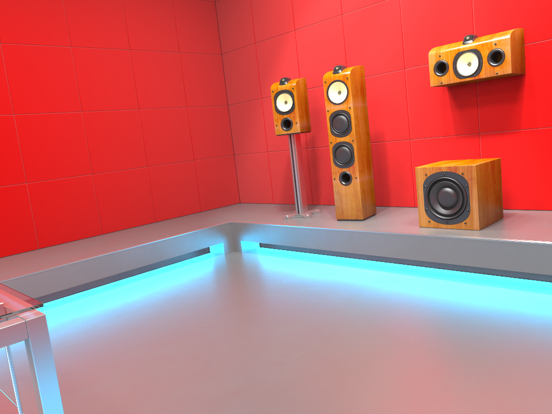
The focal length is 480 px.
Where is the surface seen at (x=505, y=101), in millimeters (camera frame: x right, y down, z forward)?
(1426, -654, 2965)

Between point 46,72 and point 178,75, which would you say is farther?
point 178,75

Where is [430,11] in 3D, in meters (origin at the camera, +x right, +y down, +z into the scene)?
(1.03, -1.31, 3.20)

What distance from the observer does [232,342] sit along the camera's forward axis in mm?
2119

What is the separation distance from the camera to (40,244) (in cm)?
360

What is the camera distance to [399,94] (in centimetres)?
346

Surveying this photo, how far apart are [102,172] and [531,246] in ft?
10.3

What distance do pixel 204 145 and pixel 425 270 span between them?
2.58 m

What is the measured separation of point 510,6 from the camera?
9.35 ft

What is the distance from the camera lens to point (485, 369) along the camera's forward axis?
165 cm

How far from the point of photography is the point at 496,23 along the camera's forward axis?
2.92 meters

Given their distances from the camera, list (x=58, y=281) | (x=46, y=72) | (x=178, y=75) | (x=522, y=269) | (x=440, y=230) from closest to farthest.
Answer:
(x=522, y=269) → (x=440, y=230) → (x=58, y=281) → (x=46, y=72) → (x=178, y=75)

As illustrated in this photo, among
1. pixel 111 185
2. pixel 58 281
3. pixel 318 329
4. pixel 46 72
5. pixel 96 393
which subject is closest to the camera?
pixel 96 393

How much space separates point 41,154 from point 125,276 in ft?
3.72

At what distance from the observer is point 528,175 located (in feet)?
9.68

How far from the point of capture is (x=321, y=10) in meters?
3.82

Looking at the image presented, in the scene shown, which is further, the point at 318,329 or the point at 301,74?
the point at 301,74

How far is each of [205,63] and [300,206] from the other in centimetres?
188

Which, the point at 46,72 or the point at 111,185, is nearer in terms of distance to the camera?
the point at 46,72

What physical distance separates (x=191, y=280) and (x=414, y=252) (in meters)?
1.45

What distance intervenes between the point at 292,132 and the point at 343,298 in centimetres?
148

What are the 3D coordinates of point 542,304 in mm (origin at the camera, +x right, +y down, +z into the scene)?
(1197, 438, 2151)

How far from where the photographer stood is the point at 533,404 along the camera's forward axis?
1.43 meters
